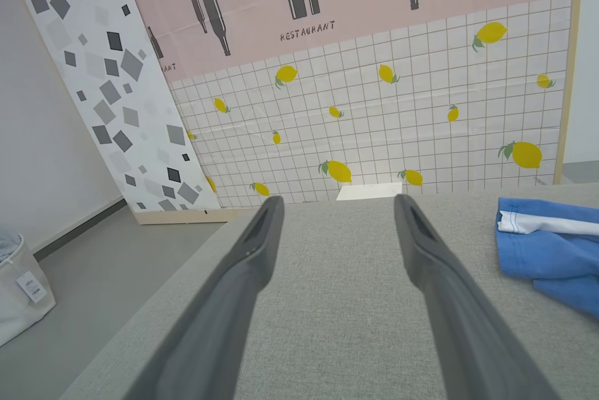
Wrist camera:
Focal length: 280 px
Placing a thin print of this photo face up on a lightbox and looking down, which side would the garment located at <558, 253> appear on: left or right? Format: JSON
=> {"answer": "right"}
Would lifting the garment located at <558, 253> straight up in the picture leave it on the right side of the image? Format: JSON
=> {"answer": "yes"}
